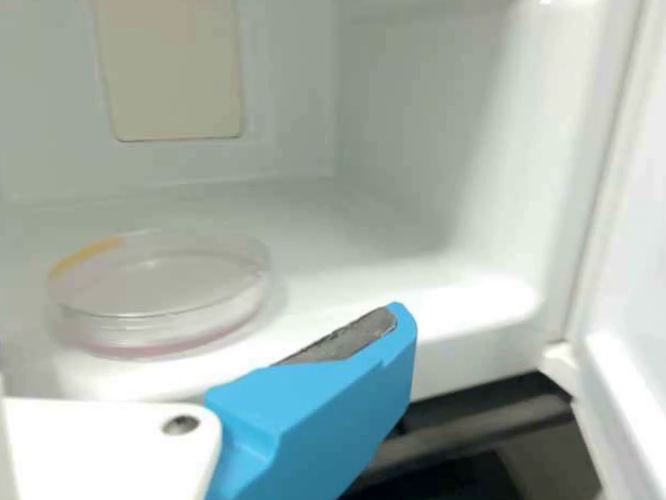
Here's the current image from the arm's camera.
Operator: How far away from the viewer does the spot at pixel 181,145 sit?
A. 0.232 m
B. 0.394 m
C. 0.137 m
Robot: B. 0.394 m
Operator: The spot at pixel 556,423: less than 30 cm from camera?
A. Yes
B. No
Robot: A. Yes
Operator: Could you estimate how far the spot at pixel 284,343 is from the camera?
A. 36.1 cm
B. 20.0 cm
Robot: B. 20.0 cm
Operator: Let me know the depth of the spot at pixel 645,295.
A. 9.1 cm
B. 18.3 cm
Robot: B. 18.3 cm
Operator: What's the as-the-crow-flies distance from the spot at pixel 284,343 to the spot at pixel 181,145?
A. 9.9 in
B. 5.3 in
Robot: A. 9.9 in
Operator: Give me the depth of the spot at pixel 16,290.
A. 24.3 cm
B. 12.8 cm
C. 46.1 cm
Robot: A. 24.3 cm
